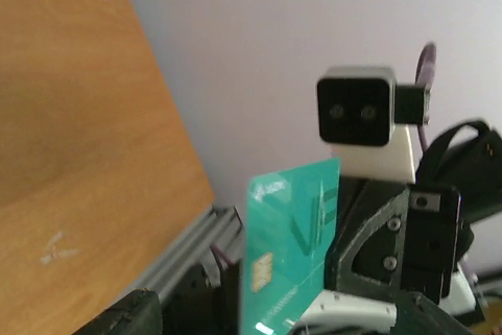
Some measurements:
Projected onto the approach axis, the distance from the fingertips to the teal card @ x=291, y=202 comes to 3.4 cm.
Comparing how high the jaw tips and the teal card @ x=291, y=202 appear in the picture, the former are lower.
